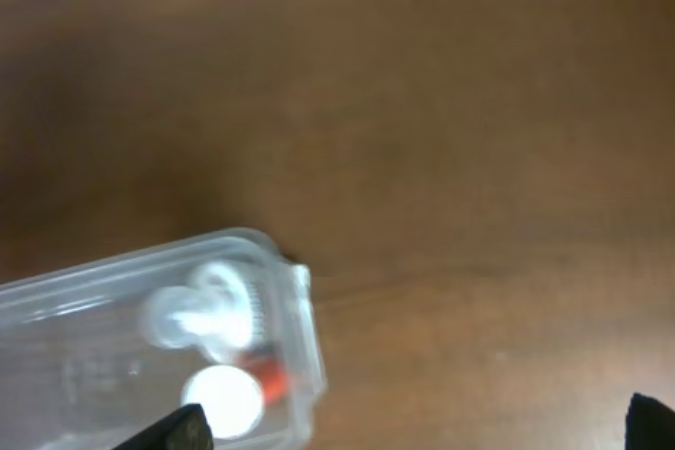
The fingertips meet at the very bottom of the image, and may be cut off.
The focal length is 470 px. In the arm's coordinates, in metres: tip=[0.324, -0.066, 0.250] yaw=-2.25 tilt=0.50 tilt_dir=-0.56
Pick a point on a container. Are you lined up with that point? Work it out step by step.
Container: at (81, 346)
Going straight down, the gripper lands at: (423, 329)
Gap right in the image ≈ -0.277 m
Gap up in the image ≈ -0.019 m
Image right, in the arm's axes = (cos(yaw), sin(yaw)) = (cos(-2.25), sin(-2.25)) = (-0.628, -0.778)
Image up, in the arm's axes = (-sin(yaw), cos(yaw)) = (0.778, -0.628)
Move = gap right * image right + gap up * image up = -0.277 * (-0.628, -0.778) + (-0.019) * (0.778, -0.628) = (0.159, 0.227) m
Target = tip + move = (0.324, -0.066) + (0.159, 0.227) = (0.483, 0.161) m
Distance to move = sqrt(0.159^2 + 0.227^2) = 0.277 m
Lined up (within 0.02 m)? 0.277 >= 0.02, so no
